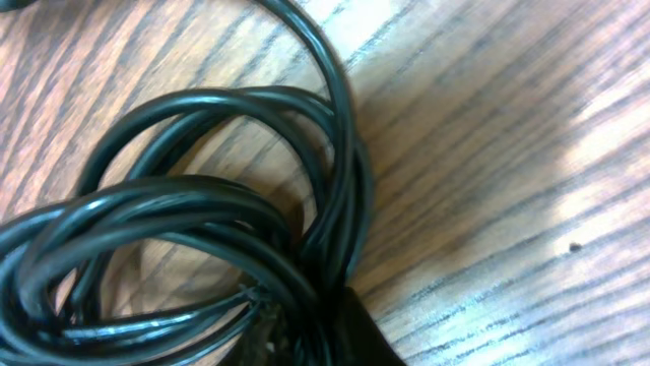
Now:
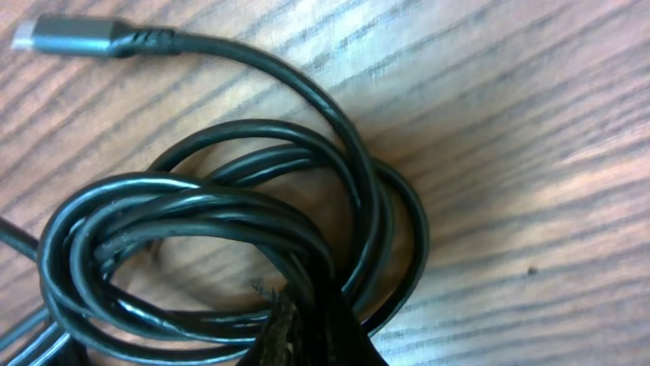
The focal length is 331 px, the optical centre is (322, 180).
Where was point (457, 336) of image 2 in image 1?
[508, 335]
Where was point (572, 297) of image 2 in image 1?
[631, 265]
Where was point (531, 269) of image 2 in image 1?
[573, 245]
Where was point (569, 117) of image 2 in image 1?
[570, 65]
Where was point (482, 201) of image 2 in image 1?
[496, 186]
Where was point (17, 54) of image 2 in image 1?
out of view
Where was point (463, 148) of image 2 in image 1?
[457, 135]
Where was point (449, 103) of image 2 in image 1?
[427, 89]
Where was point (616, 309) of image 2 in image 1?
out of view
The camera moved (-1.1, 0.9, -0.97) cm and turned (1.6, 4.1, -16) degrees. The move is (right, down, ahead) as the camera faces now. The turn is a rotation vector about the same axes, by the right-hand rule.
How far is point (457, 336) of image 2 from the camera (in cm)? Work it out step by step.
Match in image 1: (508, 335)
Lens distortion: small
Without the rotation = (508, 335) rotated by (-1.6, -4.1, 16) degrees = (431, 383)
Disparity in y = 383 - 336 = 47 px
Pixels from centre = 383 - 180 = 203 px
Depth = (focal length * move down - pixels from centre * move ahead) / disparity = (331 * 0.9 - 203 * (-0.97)) / 47 = (297.9 - (-196.91)) / 47 = 494.81 / 47 = 10.5 cm
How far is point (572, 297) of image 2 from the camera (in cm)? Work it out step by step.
Match in image 1: (631, 265)
Lens distortion: small
Without the rotation = (631, 265) rotated by (-1.6, -4.1, 16) degrees = (559, 345)
Disparity in y = 345 - 297 = 48 px
Pixels from centre = 345 - 180 = 165 px
Depth = (focal length * move down - pixels from centre * move ahead) / disparity = (331 * 0.9 - 165 * (-0.97)) / 48 = (297.9 - (-160.05)) / 48 = 457.95 / 48 = 9.5 cm
